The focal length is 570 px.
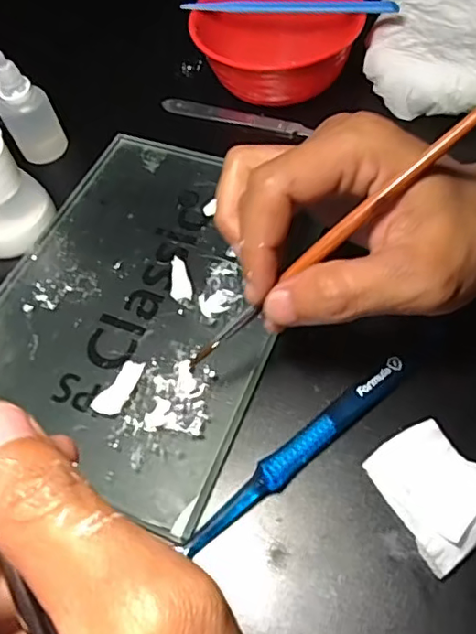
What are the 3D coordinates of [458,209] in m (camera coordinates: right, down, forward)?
(0.084, -0.042, 0.212)

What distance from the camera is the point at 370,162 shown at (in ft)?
0.677

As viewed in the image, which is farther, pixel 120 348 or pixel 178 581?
pixel 120 348

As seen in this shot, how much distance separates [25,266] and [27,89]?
0.358 feet

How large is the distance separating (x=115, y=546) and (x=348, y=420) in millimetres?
161

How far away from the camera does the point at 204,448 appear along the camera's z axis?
0.261 m

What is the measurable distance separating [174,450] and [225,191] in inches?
4.58

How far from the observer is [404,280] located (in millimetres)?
204

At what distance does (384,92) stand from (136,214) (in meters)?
0.177

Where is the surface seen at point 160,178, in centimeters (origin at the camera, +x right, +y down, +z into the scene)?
(-4.8, -8.7, 34.4)

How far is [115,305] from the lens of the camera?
29.8 cm

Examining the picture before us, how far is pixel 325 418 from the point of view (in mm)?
257

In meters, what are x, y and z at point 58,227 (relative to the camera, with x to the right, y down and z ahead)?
(-0.105, -0.054, 0.327)

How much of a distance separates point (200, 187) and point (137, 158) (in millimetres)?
51

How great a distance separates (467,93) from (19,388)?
29.7 centimetres

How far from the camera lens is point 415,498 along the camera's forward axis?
0.788 feet

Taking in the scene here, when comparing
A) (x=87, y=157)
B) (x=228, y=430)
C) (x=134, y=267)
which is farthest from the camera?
(x=87, y=157)

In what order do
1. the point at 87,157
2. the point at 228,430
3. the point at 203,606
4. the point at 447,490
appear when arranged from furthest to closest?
the point at 87,157, the point at 228,430, the point at 447,490, the point at 203,606

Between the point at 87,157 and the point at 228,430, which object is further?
the point at 87,157

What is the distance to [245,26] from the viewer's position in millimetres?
370

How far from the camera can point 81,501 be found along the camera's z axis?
0.396 ft

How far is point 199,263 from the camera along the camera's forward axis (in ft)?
1.003

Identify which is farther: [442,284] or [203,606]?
[442,284]
